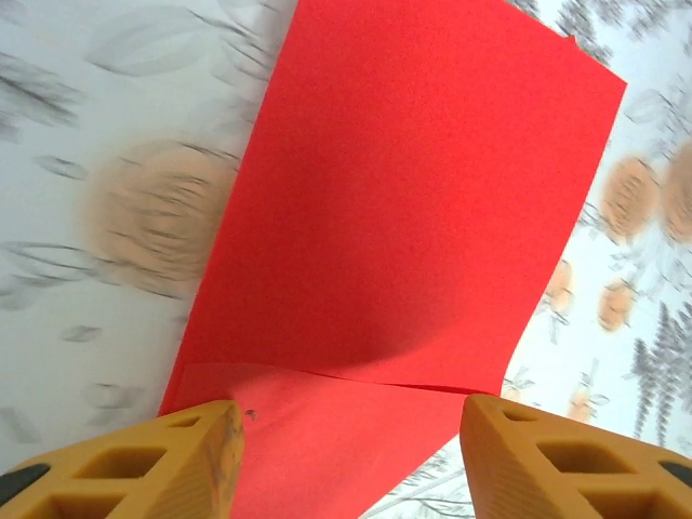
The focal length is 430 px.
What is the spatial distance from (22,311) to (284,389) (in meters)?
0.05

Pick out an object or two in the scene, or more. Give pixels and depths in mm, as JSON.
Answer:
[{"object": "sheet", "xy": [411, 205], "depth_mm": 103}]

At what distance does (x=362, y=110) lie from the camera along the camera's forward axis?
0.303ft

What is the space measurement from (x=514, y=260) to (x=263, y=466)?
0.286ft

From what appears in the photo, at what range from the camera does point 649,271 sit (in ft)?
0.53

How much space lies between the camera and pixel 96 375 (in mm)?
80

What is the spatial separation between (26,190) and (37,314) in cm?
2.1

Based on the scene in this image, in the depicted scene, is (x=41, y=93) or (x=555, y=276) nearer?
(x=41, y=93)

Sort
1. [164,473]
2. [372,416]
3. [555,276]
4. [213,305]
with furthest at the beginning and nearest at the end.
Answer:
[555,276] → [372,416] → [213,305] → [164,473]

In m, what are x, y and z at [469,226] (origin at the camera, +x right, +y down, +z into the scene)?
(0.034, -0.009, 0.112)

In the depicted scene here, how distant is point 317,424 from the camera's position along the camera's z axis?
103mm

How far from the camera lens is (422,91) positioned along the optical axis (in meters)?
0.10

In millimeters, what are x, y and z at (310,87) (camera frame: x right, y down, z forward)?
(-6, -35, 87)

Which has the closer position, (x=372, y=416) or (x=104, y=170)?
(x=104, y=170)

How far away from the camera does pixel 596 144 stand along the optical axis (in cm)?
13.0

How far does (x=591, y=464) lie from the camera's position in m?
0.07

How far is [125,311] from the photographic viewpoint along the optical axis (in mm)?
81

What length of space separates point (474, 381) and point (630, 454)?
0.205 ft
